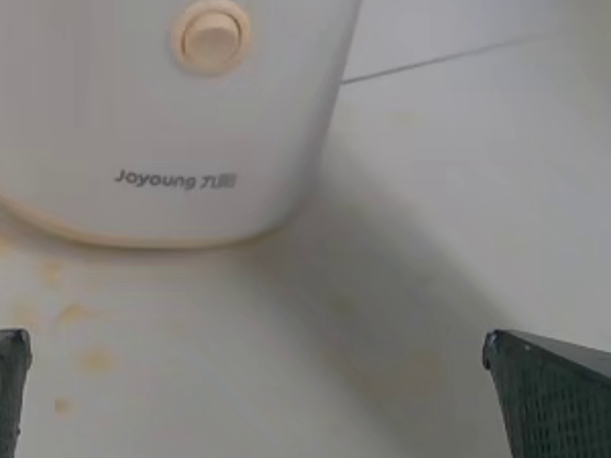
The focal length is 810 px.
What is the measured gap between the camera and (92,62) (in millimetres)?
224

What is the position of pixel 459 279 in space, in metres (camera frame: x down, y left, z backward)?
(0.019, -0.054, -0.300)

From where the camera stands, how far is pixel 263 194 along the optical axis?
270mm

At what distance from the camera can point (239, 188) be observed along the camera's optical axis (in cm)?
26.2

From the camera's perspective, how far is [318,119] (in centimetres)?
27.1

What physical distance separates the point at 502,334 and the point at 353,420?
134 millimetres

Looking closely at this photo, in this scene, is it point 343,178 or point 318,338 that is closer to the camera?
point 318,338

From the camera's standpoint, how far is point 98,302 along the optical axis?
0.242 meters

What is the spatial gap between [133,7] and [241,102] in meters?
0.043

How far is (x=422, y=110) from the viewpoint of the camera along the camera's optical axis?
38.1 centimetres

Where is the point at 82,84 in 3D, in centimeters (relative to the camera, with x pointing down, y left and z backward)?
(-4.2, 6.4, -22.9)

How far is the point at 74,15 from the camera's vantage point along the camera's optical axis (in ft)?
0.716

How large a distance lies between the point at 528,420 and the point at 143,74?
0.162 metres

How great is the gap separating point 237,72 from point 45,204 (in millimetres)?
76

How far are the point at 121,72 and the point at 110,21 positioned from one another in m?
0.015

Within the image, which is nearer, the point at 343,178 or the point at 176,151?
the point at 176,151

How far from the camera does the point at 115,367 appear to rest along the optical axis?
22.4 centimetres

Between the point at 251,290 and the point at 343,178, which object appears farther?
the point at 343,178

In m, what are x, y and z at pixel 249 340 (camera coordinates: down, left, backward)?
(0.034, 0.017, -0.246)

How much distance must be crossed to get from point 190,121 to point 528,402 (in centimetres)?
16.2

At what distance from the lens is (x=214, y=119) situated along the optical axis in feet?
0.791
